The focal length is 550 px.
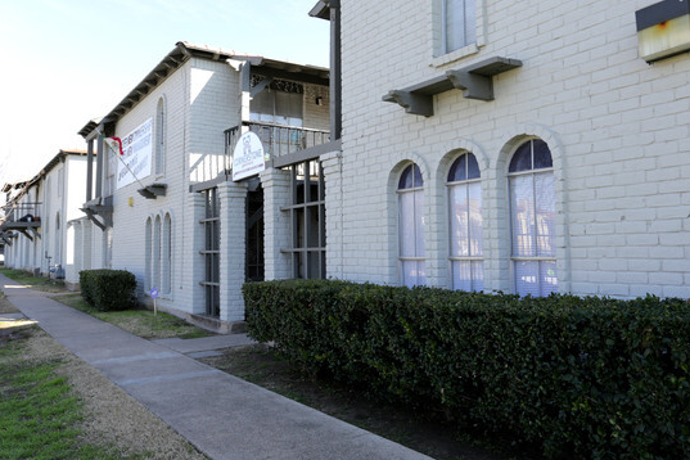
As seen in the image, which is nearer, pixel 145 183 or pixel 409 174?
pixel 409 174

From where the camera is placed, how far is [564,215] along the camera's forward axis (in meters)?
5.15

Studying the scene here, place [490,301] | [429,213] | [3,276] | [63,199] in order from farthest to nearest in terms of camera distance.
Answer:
[3,276]
[63,199]
[429,213]
[490,301]

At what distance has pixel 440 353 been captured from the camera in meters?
4.74

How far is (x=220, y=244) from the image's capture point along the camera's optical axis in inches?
478

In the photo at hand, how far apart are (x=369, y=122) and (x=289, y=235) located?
3.41 m

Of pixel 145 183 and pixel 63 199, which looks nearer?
pixel 145 183

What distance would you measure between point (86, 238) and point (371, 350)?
72.7ft

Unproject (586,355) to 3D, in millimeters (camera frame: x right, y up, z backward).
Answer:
(1626, -843, -3630)

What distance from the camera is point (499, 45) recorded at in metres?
5.92

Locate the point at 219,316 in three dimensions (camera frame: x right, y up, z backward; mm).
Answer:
(-2873, -1984, -12795)

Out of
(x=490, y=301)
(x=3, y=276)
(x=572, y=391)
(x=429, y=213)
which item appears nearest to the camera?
(x=572, y=391)

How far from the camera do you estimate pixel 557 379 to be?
3.74m

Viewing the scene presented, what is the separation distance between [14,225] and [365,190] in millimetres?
36003

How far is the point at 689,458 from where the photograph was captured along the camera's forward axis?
10.0 feet

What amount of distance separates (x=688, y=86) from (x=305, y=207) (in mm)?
6545

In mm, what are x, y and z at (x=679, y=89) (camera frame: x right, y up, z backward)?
(2723, 1146, -4307)

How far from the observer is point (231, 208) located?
465 inches

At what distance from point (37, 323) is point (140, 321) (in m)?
2.57

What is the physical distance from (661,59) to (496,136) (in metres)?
1.83

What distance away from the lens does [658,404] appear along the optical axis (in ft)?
10.5

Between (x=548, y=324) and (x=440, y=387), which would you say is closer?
(x=548, y=324)

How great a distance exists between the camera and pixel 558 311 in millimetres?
3789
